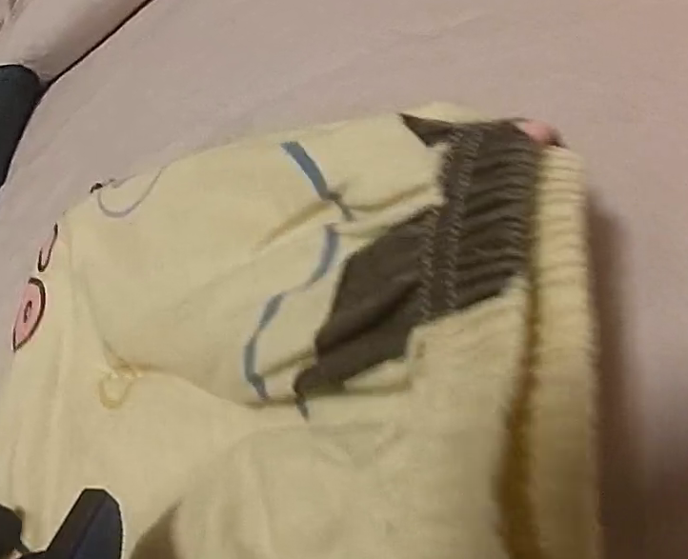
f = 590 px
Judging by depth only, is point column 327, row 70 nearer to the viewer than point column 161, row 459?
no

Judging by depth only, is point column 552, row 68 nearer to the viewer than point column 78, row 55?
yes

Judging by depth only, is point column 279, row 89 nearer to the viewer than point column 55, row 441?
no

At what distance from the camera does point column 667, row 53 appear? Answer in cm.
about 13.5 cm

What's the straight distance from point column 667, row 53 over to point column 161, row 459? Answer in cm.
about 18.0 cm

